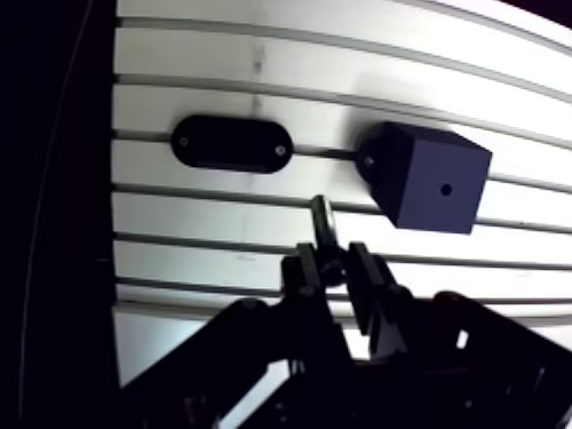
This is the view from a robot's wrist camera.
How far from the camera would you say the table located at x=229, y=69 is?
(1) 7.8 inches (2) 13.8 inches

(2) 13.8 inches

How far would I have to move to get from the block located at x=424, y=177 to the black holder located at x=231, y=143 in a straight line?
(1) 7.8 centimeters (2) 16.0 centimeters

(2) 16.0 centimeters

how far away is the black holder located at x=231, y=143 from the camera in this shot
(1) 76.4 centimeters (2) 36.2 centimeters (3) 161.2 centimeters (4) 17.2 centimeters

(2) 36.2 centimeters

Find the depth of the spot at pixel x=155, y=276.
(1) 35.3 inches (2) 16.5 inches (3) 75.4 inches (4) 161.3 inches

(2) 16.5 inches

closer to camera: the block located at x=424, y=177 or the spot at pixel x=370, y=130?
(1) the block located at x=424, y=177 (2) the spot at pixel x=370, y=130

(1) the block located at x=424, y=177

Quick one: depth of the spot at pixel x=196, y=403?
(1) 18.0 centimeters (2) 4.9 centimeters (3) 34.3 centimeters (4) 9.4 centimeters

(4) 9.4 centimeters

